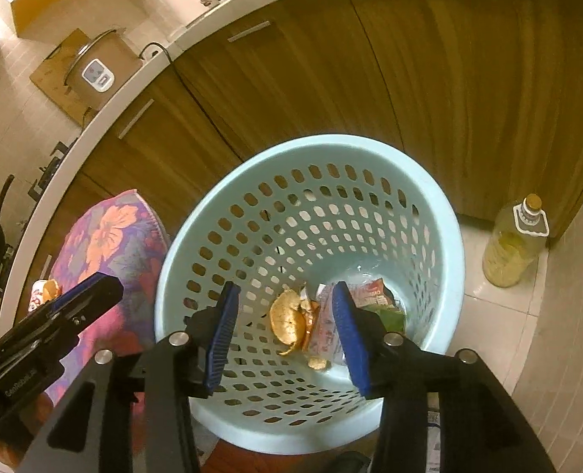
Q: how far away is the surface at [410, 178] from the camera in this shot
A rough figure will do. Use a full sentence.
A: In camera coordinates, the surface at [410, 178] has a depth of 17 cm.
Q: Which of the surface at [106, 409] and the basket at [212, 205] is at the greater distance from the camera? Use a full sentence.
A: Of the surface at [106, 409] and the basket at [212, 205], the one sitting further away is the basket at [212, 205].
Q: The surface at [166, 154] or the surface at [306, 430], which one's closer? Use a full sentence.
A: In the comparison between the surface at [306, 430] and the surface at [166, 154], the closer to the camera is the surface at [306, 430].
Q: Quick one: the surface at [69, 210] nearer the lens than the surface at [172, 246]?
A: no
